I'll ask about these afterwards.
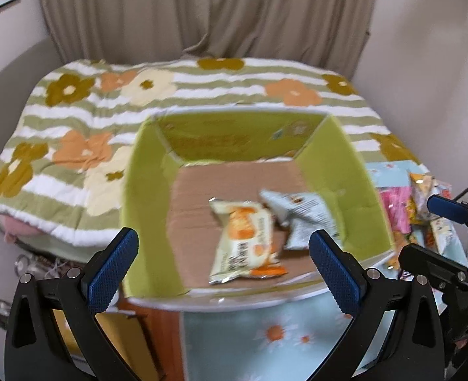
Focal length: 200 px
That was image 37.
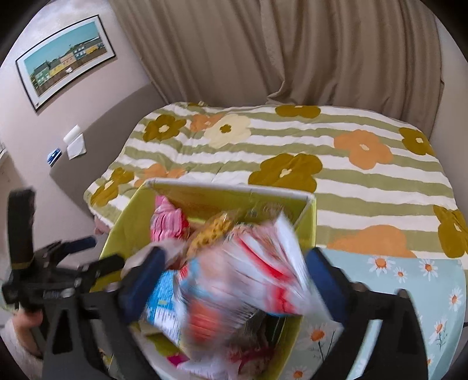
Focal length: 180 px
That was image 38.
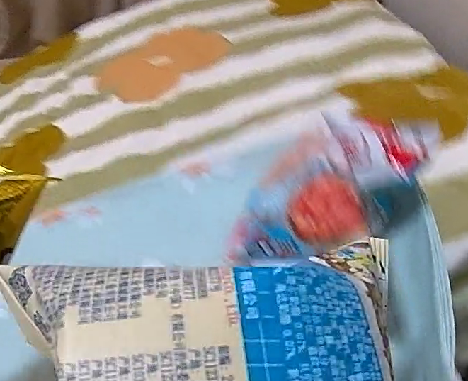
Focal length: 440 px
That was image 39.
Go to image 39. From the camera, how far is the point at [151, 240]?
about 298 mm

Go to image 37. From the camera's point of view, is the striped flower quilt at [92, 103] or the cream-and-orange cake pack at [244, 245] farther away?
the striped flower quilt

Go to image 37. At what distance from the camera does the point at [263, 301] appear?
about 156 mm

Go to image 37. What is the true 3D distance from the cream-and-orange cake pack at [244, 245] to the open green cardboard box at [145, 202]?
about 143 mm

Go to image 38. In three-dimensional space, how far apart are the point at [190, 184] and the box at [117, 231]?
about 143 mm

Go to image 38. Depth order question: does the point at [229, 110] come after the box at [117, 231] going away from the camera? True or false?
true

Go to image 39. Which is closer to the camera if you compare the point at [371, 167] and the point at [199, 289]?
the point at [199, 289]

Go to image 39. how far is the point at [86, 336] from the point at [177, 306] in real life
about 22 mm

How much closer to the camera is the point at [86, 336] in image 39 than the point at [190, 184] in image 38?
182 mm

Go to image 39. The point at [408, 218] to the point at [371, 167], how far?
about 50 mm

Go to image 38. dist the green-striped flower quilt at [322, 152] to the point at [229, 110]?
about 750 mm

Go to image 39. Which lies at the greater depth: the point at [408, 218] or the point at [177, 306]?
the point at [408, 218]

